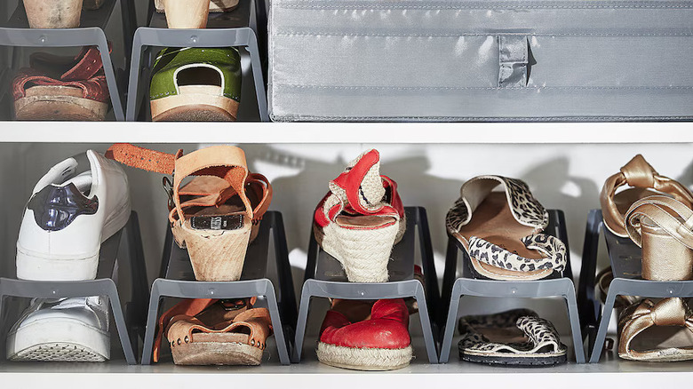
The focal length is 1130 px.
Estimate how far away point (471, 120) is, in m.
1.136
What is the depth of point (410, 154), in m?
1.371
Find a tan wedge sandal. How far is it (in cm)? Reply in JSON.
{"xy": [207, 204], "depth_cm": 121.8}
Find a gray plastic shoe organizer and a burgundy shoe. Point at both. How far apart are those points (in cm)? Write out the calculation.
Gray plastic shoe organizer: pixel (396, 287), depth ≈ 115.8 cm
Burgundy shoe: pixel (62, 88), depth ≈ 114.6 cm
Offset in the image plane ≈ 39.6 cm
Depth offset = 115.8 - 114.6 = 1.2 cm
Total distance = √(offset in the image plane² + depth offset²) = √(39.6² + 1.2²) = 39.6 cm
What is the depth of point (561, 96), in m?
1.127
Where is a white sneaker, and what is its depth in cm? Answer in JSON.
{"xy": [72, 218], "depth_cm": 113.6}
